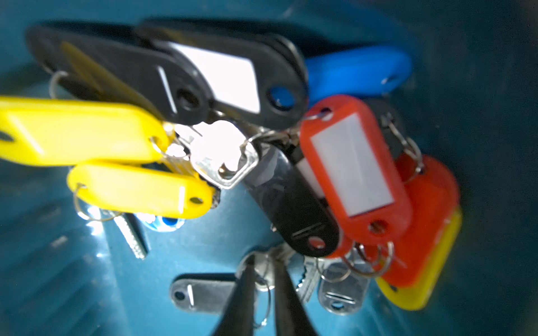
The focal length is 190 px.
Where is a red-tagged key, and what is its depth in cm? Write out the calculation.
Position in the image: (363, 219)
Opposite edges: (323, 99), (385, 242)
Apparent size = √((385 − 323)² + (242 − 99)²) = 156 px
Actual size ≈ 4.7 cm
Distance = focal length × actual size ÷ apparent size = 190 × 4.7 ÷ 156 = 5.7 cm
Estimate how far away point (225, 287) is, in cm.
9.8
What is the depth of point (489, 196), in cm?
5.1
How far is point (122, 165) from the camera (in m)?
0.06
